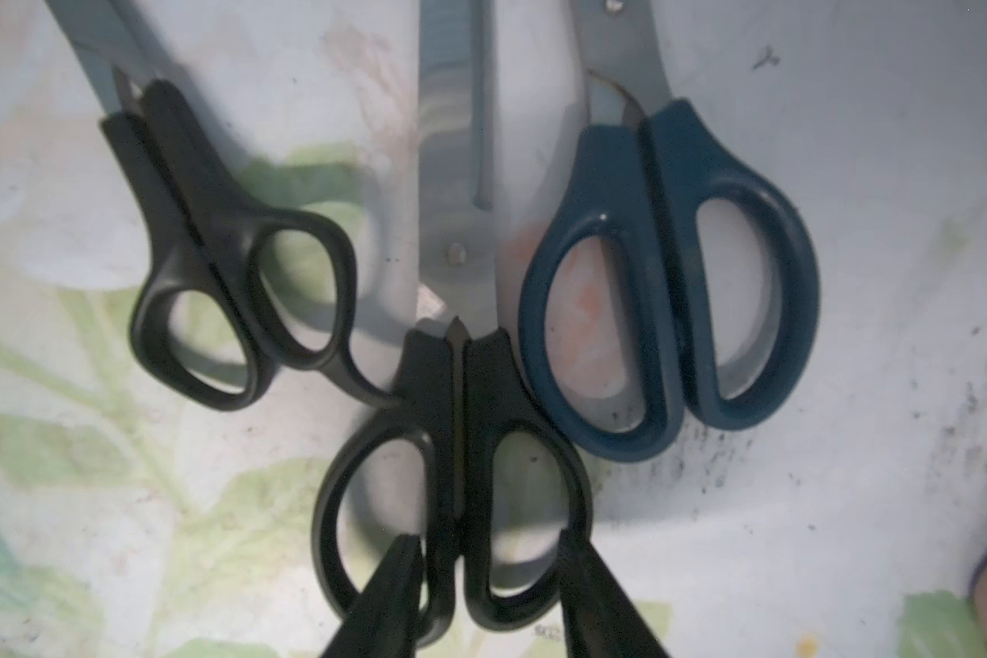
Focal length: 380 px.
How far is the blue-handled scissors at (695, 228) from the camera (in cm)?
8.5
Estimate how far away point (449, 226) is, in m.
0.087
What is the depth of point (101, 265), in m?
0.086
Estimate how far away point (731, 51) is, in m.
0.083
